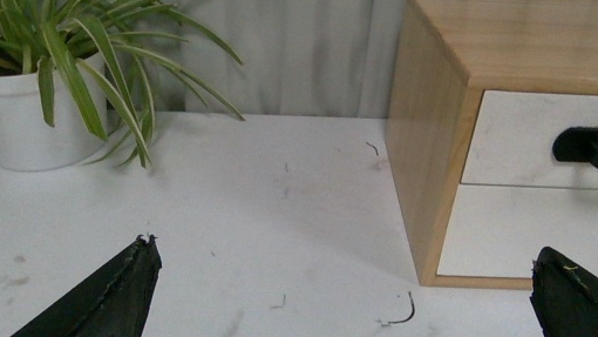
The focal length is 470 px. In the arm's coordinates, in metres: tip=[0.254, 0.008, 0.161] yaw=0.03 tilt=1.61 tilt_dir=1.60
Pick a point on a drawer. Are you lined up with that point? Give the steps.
Drawer: pixel (514, 139)
Where the gripper would land if it went straight down: below the image
Offset right in the image: about 0.155 m
Offset up in the image: about 0.223 m
Image right, in the arm's axes = (cos(yaw), sin(yaw)) = (cos(0.03), sin(0.03)) = (1.000, 0.030)
Image up, in the arm's axes = (-sin(yaw), cos(yaw)) = (-0.030, 1.000)
Move = offset right * image right + offset up * image up = 0.155 * (1.000, 0.030) + 0.223 * (-0.030, 1.000) = (0.148, 0.228) m
Target = tip + move = (0.254, 0.008) + (0.148, 0.228) = (0.402, 0.236) m
Distance to move = sqrt(0.148^2 + 0.228^2) = 0.272 m
Lined up (within 0.02 m)? 0.272 >= 0.02, so no
